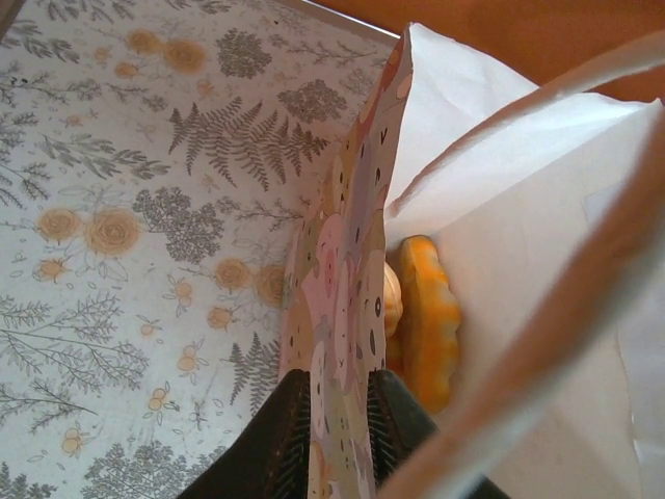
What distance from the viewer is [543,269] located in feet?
0.765

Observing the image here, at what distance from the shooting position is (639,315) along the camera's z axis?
180mm

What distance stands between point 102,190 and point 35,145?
0.068 meters

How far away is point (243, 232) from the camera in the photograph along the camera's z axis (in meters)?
0.373

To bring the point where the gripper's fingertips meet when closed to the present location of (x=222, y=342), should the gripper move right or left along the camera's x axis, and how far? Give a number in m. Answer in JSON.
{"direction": "left", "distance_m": 0.095}

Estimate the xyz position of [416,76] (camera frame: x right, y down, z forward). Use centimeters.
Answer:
(3.1, -6.5, 15.2)

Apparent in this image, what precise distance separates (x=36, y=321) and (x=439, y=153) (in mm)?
318

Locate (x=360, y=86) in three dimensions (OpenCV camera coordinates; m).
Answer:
(0.030, -0.183, 0.457)

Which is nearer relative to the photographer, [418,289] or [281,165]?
[418,289]

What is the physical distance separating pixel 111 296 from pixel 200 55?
255 mm

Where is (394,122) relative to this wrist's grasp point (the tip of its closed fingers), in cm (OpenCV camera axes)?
(1.9, -7.6, 4.2)

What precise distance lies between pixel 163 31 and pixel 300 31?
0.146 meters

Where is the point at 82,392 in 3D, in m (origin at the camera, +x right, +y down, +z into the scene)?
(-0.190, 0.109, 0.305)

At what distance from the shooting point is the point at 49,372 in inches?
11.90

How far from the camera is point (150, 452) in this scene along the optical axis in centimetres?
30.6

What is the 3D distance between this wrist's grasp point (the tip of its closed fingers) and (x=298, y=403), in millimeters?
24

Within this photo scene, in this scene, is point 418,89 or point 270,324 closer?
point 418,89

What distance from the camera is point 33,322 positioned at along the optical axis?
0.308 metres

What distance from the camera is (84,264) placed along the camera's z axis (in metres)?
0.329

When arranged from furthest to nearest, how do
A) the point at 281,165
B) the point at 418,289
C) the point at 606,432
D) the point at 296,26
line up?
the point at 296,26
the point at 281,165
the point at 418,289
the point at 606,432

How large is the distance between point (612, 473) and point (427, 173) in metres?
0.167

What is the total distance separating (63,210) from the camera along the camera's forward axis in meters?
0.336

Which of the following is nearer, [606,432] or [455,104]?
[455,104]

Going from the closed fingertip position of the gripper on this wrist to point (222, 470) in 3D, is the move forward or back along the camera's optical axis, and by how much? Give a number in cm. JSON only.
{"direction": "back", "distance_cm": 4.2}

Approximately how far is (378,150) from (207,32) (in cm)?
36.2

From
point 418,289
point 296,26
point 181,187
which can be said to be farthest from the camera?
point 296,26

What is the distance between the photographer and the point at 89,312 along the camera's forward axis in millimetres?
321
